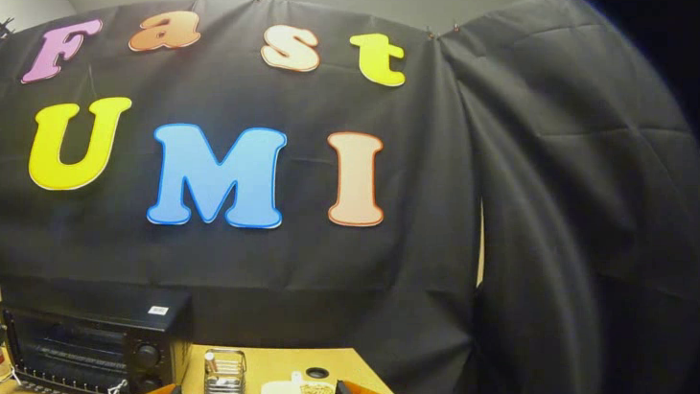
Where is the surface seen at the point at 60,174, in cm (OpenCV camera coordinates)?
(-73.1, -12.1, 54.8)

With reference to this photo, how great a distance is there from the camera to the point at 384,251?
2.645 ft

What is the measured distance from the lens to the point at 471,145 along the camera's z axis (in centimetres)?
91.7

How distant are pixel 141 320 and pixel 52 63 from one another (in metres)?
1.03

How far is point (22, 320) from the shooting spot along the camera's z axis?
0.780 ft

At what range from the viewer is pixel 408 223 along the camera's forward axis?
2.785 ft

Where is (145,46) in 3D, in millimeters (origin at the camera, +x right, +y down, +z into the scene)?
(-555, -585, 701)

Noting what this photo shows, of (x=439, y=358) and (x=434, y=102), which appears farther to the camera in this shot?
(x=434, y=102)

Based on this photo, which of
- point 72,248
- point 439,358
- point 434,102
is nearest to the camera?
point 72,248

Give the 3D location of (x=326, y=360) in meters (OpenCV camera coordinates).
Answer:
(-0.035, 0.429, 0.628)

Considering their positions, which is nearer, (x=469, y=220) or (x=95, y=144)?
(x=95, y=144)

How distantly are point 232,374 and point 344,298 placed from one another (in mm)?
392

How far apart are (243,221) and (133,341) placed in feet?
1.40

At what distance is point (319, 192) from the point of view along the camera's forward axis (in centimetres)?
77.8

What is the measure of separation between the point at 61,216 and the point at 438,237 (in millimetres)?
1029

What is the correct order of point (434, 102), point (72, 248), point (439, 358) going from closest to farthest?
point (72, 248) < point (439, 358) < point (434, 102)

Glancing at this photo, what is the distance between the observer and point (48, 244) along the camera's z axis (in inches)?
19.87

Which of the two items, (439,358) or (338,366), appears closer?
(338,366)

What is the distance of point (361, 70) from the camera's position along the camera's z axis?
0.91 m

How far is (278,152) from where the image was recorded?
2.496 ft

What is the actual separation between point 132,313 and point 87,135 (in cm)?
60.1

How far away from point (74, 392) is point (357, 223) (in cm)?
75.0

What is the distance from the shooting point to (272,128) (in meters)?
0.77
